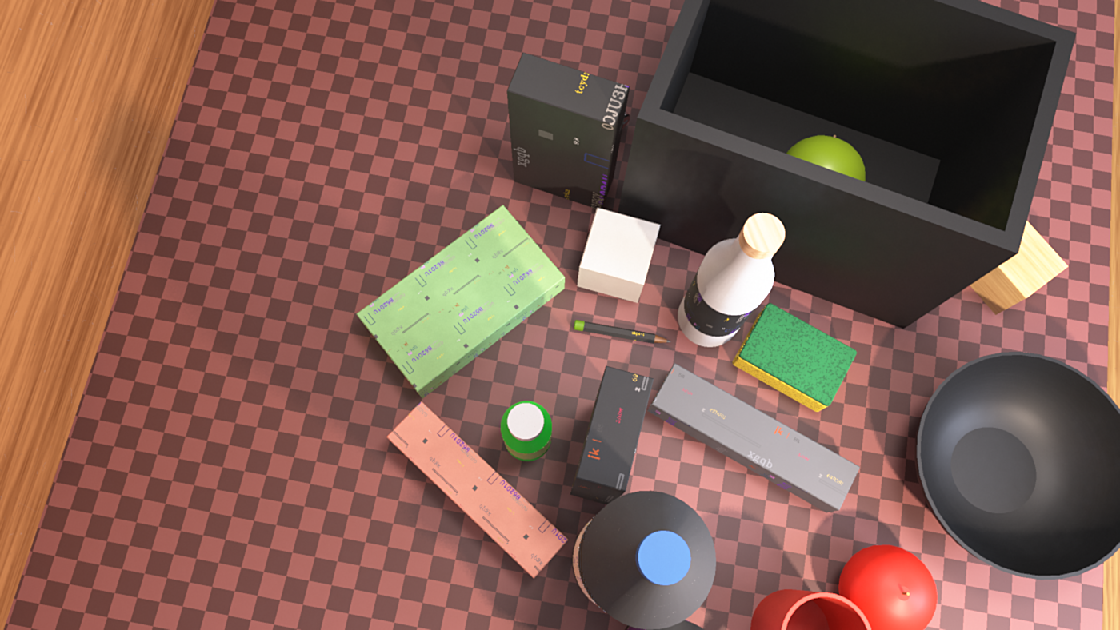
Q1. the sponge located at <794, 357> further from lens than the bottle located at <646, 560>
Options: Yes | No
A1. Yes

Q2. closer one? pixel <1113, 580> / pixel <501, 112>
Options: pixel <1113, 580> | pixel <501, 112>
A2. pixel <501, 112>

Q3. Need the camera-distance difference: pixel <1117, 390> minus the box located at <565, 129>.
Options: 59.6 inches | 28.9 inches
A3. 28.9 inches

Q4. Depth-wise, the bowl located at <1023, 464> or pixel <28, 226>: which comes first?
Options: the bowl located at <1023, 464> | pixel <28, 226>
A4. pixel <28, 226>

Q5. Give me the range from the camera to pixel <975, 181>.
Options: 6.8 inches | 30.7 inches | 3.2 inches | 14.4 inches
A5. 30.7 inches

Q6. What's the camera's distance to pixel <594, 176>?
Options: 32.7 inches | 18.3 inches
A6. 32.7 inches

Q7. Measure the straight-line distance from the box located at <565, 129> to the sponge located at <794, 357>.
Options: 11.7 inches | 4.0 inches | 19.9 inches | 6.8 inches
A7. 11.7 inches

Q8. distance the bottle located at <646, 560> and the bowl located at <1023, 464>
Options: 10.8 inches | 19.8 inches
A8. 19.8 inches

